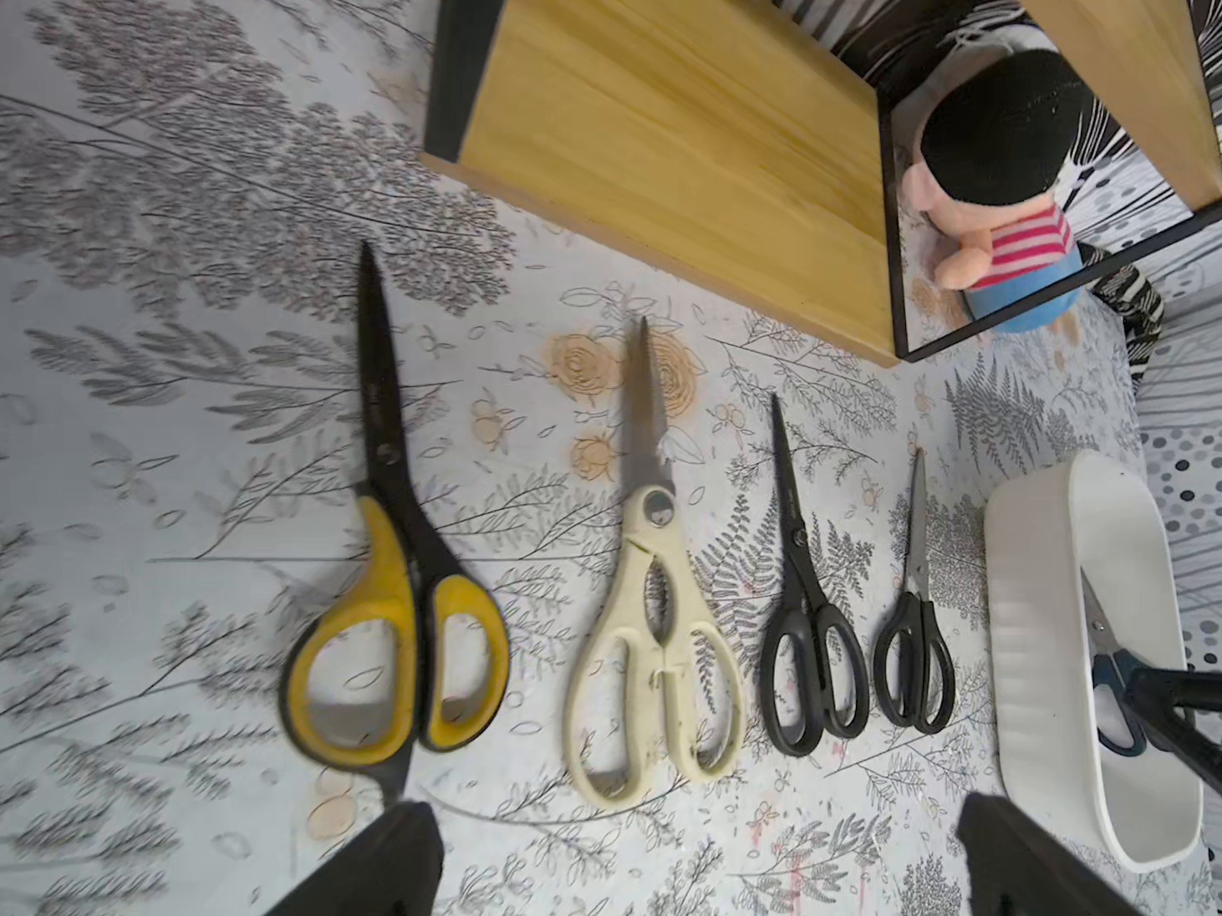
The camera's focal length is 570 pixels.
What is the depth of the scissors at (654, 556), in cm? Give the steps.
Real span ~ 16.5 cm
Edge pixels: (654, 355), (654, 767)
Span in pixels = 767 - 355 = 412 px
Depth = focal length * real span / span in pixels = 570 * 16.5 / 412 = 22.8 cm
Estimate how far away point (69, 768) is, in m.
0.144
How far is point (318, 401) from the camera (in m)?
0.189
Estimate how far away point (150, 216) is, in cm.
17.1
